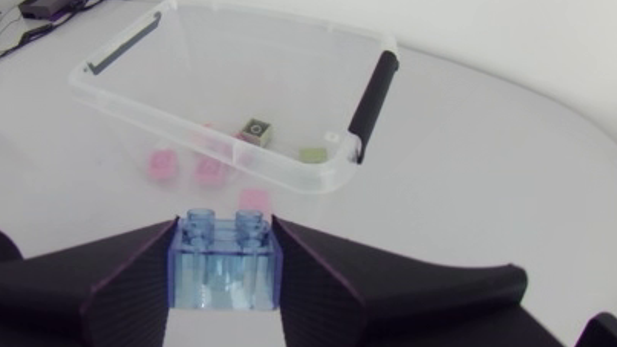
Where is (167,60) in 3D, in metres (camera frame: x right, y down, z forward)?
(-0.174, -0.142, 0.395)

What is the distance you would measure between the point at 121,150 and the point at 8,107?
0.359 metres

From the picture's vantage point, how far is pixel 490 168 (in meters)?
0.438

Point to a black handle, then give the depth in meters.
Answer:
(369, 101), 0.246 meters

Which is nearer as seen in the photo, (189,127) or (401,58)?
(189,127)

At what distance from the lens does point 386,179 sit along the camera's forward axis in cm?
42.7

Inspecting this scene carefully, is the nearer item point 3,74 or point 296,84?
point 296,84

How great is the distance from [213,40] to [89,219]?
277 millimetres

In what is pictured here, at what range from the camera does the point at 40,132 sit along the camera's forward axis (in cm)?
46.6

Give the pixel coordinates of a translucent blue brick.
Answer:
(227, 260)

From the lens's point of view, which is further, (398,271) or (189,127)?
(189,127)

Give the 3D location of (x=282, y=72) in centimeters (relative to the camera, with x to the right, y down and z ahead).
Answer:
(-2.7, -11.4, 38.3)

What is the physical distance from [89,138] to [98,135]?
1.6cm

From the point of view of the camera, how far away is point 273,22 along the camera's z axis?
342 mm

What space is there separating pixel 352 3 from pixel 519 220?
459 mm

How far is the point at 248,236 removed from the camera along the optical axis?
0.099 meters

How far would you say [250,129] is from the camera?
0.448 meters

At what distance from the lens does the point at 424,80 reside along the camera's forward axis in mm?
545

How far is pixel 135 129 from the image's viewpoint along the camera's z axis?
292 mm
